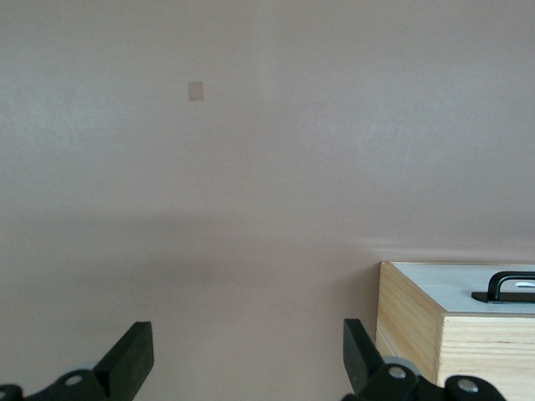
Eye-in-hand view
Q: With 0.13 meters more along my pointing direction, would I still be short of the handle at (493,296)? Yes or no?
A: yes
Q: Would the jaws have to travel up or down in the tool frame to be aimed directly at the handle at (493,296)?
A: down
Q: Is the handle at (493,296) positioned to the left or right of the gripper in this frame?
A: right
